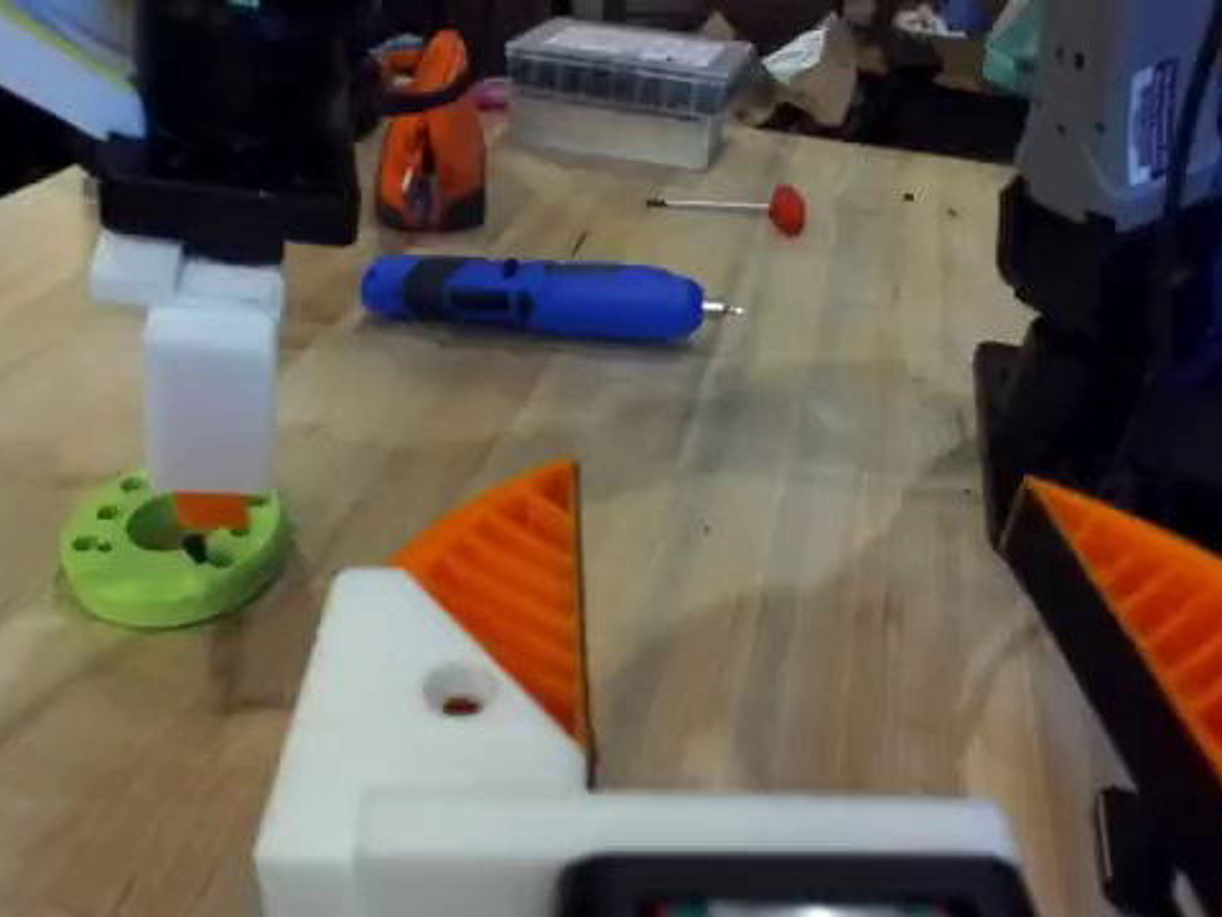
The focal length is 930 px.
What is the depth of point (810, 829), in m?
0.10
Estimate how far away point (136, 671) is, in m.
0.35
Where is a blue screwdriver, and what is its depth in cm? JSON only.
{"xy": [548, 296], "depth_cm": 54.0}
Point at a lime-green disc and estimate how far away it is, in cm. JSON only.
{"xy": [154, 589], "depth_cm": 35.5}
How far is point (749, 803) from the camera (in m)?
0.10
